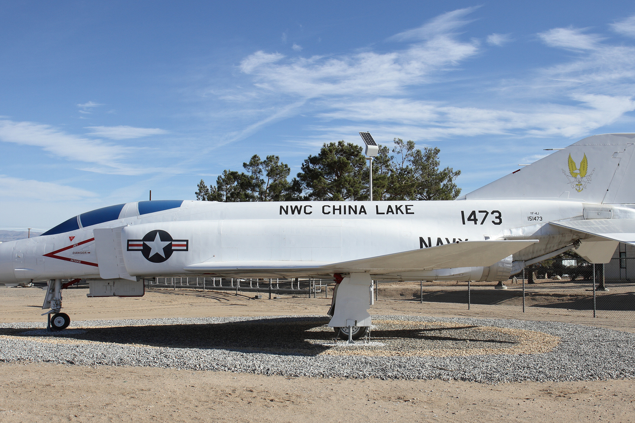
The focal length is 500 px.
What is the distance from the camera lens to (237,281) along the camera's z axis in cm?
3369

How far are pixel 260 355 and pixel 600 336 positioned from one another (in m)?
8.20

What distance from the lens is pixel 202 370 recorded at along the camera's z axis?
7848 millimetres

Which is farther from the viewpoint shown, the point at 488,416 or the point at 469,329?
the point at 469,329

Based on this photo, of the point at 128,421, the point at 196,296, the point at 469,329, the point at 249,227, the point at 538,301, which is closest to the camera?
the point at 128,421

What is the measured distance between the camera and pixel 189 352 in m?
9.16

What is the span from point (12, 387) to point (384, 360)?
18.2 ft

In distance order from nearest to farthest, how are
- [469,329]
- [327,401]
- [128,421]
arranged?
[128,421] < [327,401] < [469,329]

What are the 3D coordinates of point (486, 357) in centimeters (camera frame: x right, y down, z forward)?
(313, 271, 900)

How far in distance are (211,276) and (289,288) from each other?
65.3ft

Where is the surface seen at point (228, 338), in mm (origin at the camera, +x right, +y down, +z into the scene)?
(-2071, 2953, 11538)

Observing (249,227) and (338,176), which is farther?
(338,176)

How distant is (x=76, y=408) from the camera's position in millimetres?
5544

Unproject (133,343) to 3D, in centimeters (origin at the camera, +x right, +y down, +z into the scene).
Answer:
(-391, 283, 1065)

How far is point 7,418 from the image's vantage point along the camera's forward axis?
17.0 feet

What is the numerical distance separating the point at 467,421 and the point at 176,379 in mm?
4085

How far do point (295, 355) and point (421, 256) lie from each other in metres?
3.05

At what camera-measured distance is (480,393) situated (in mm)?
6509

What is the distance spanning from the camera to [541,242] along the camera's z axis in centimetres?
1101

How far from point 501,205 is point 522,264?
147 centimetres

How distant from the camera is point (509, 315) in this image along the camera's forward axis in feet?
58.0

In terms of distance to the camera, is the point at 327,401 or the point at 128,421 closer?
the point at 128,421

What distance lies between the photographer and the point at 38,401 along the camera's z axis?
230 inches
